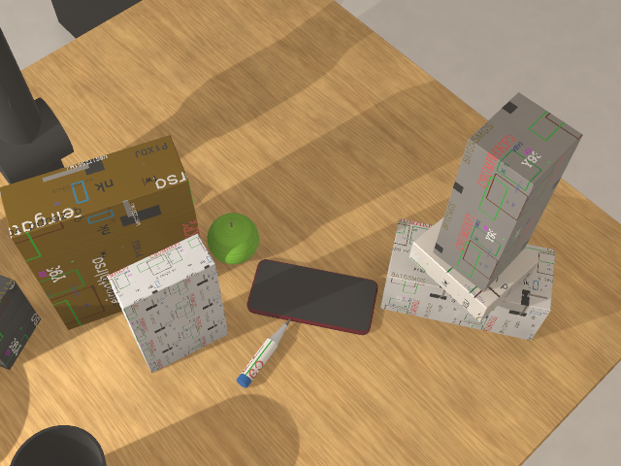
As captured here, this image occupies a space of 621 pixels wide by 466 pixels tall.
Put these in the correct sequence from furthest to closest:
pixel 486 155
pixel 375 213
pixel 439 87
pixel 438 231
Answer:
pixel 439 87, pixel 375 213, pixel 438 231, pixel 486 155

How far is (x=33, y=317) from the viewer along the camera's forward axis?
0.890 m

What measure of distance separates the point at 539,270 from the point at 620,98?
1.532m

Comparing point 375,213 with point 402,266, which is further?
point 375,213

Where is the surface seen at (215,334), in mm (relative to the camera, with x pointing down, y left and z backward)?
(114, 106, -885)

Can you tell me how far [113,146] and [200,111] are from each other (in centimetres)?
12.6

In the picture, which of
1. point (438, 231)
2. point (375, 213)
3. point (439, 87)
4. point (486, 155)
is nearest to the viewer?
point (486, 155)

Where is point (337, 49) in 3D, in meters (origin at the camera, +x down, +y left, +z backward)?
(-0.262, -0.038, -1.129)

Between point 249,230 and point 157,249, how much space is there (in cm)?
12.3

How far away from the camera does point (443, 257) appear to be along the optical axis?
0.818 m

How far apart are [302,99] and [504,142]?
1.540 ft

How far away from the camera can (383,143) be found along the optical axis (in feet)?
3.431

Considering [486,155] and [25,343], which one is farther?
[25,343]

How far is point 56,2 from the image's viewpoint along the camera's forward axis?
2203 millimetres

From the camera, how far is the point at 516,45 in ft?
7.526

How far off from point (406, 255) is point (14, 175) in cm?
42.8

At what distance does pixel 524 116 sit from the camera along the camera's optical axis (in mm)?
673

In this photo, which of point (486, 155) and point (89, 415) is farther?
point (89, 415)

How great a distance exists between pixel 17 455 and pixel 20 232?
20.7 centimetres

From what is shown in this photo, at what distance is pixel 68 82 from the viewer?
109.0 cm

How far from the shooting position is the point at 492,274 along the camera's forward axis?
77.3 centimetres

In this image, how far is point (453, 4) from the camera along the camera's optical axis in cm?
237.4

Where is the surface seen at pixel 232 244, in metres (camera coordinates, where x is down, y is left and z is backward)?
(0.013, 0.090, -0.905)
